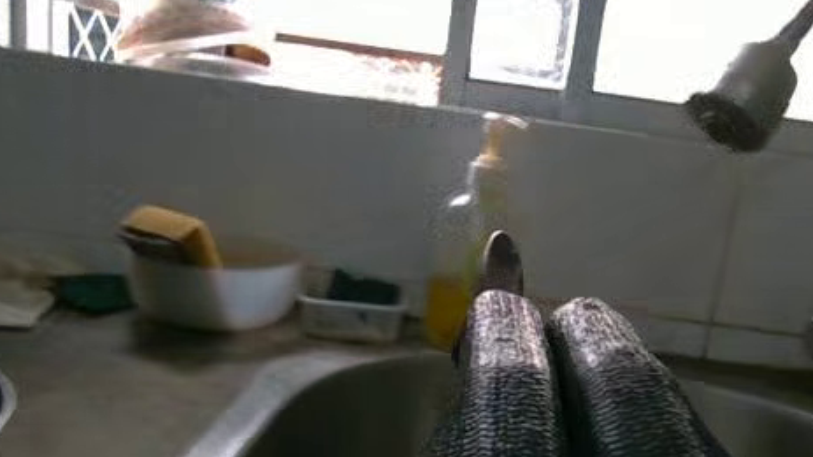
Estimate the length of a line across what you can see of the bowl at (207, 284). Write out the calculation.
Actual size ≈ 12.2 cm
Edge pixels: (130, 284), (301, 284)
Size in pixels = 301 - 130 = 171 px
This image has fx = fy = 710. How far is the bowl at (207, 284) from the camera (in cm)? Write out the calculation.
Distance = focal length × actual size / size in pixels = 710 × 12.2 / 171 = 50.7 cm
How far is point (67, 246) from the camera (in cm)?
62.5
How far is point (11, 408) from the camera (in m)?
0.313
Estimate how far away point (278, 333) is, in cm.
54.6
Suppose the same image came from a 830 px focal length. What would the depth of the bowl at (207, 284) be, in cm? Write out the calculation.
Distance = focal length × actual size / size in pixels = 830 × 12.2 / 171 = 59.2 cm
